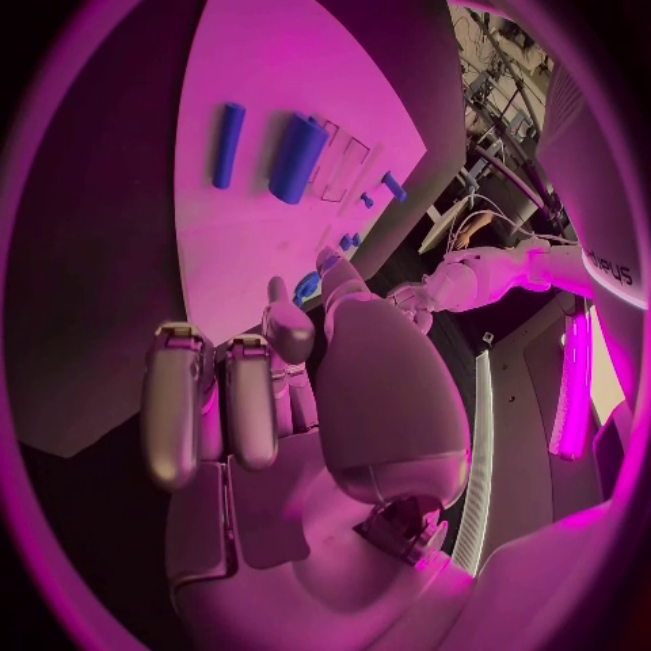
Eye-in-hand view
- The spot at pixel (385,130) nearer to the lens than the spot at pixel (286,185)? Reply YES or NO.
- NO
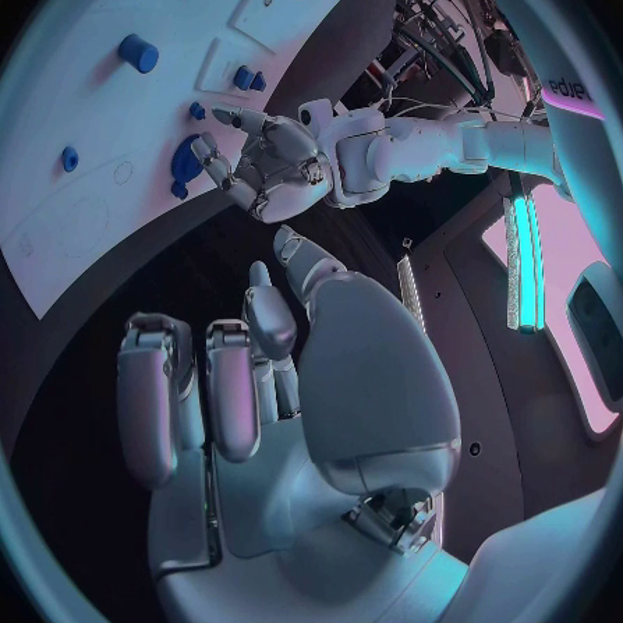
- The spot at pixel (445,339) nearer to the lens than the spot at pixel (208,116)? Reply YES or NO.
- NO
